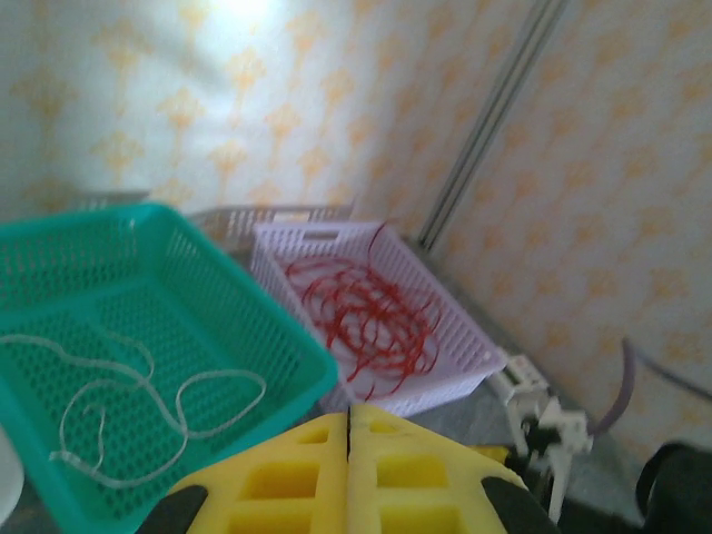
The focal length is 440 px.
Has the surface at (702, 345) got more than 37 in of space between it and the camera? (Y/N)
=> N.
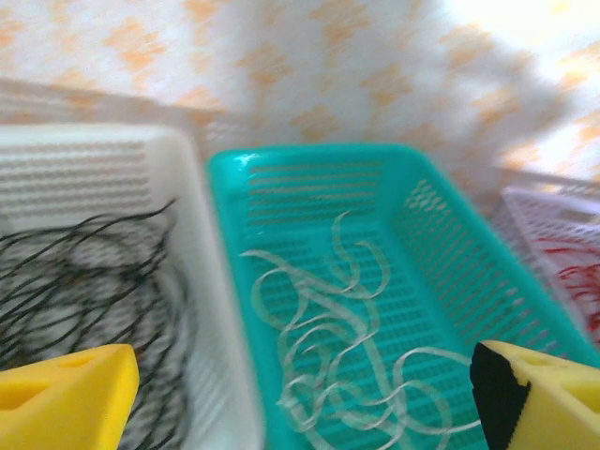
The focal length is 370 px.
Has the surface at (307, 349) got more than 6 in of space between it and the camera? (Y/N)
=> Y.
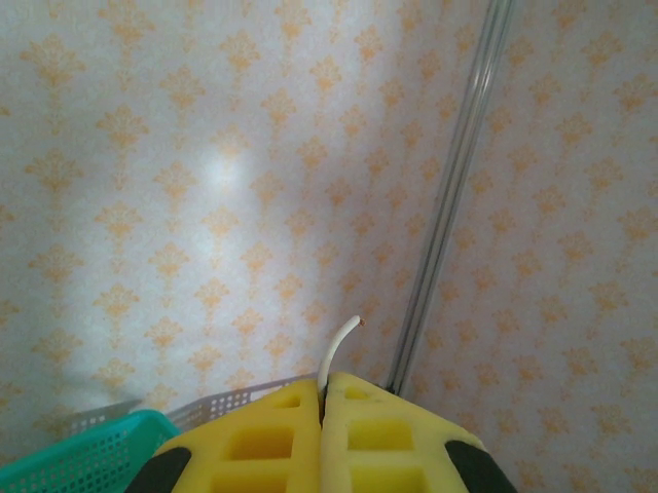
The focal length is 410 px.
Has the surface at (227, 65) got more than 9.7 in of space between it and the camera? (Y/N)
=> Y.
